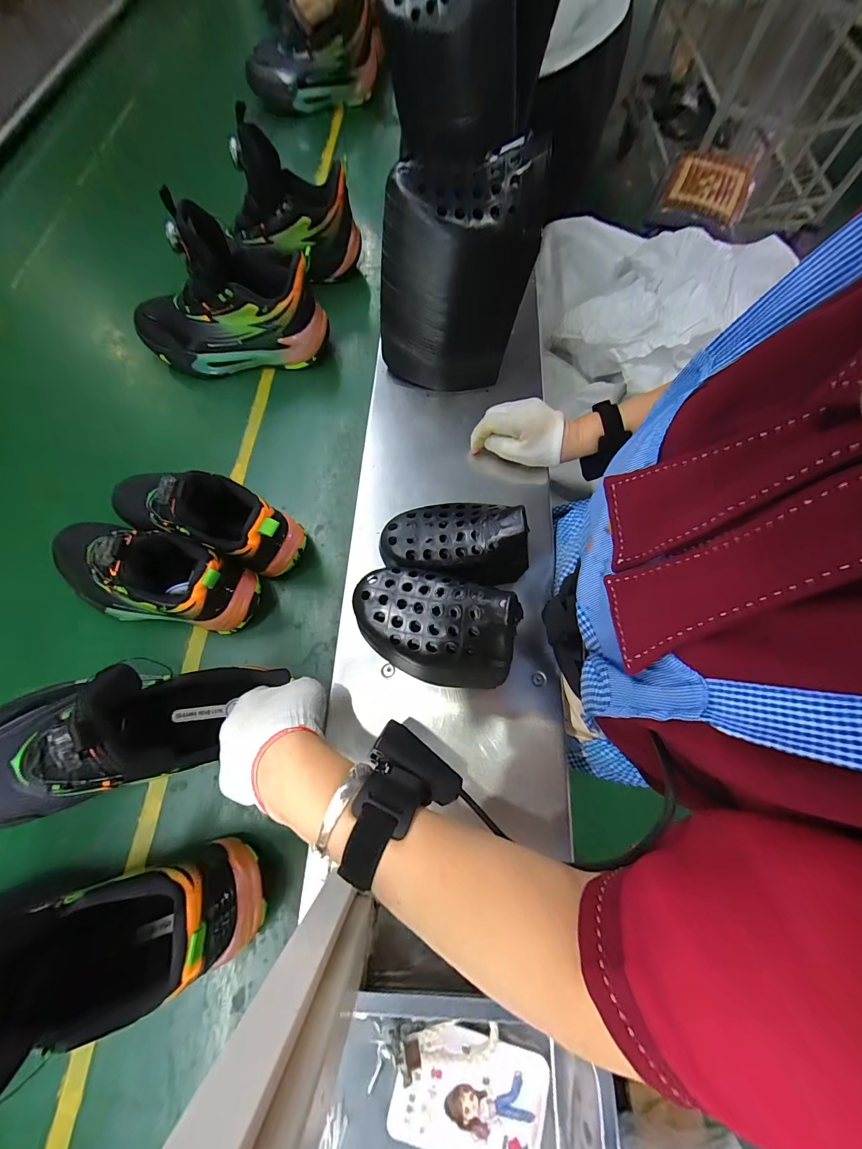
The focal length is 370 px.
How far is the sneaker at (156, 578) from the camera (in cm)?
39.1
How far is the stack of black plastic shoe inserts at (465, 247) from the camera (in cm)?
44.1
